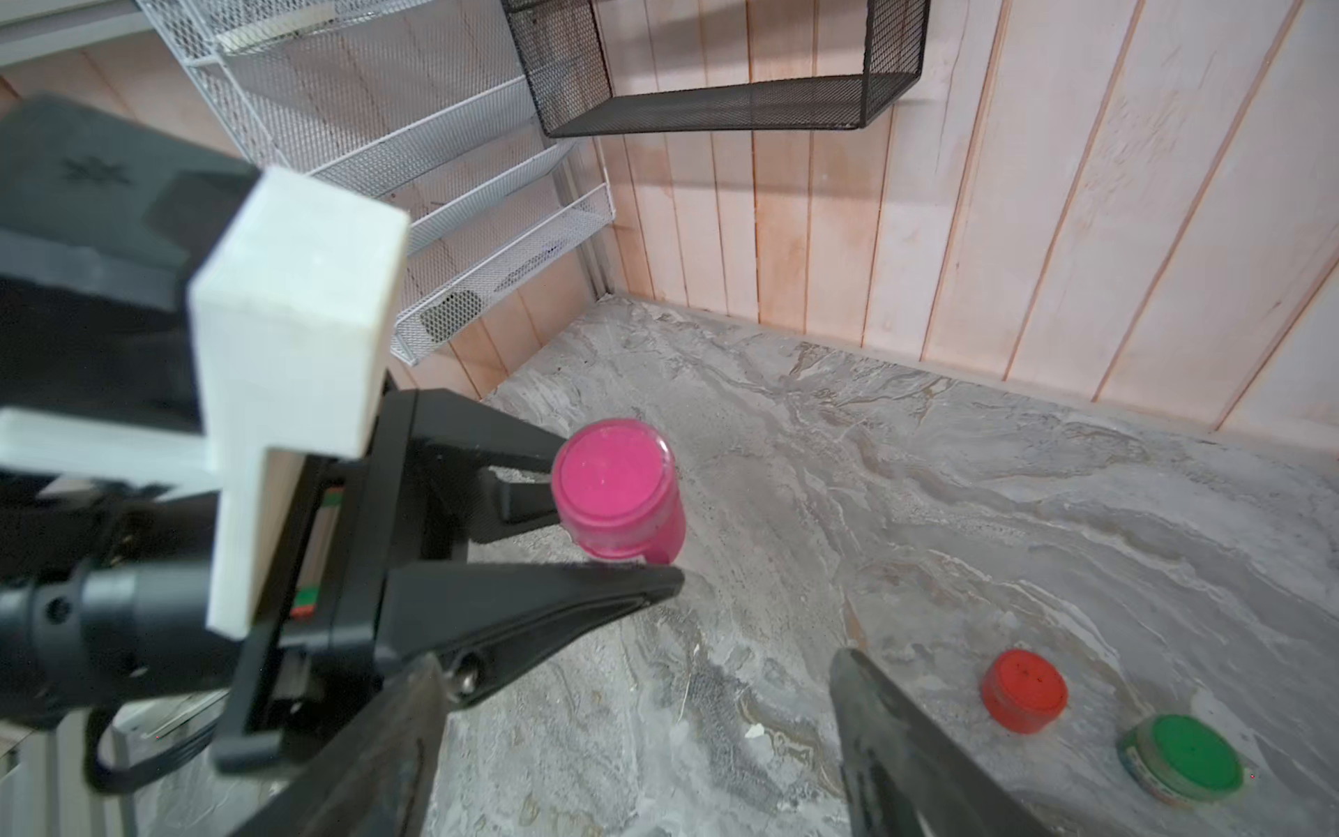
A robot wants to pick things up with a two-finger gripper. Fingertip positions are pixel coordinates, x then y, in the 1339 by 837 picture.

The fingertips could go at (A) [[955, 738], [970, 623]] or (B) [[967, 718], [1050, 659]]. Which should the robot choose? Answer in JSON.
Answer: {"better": "B", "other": "slips"}

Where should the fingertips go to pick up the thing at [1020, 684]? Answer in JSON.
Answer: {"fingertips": [[967, 659], [1073, 744]]}

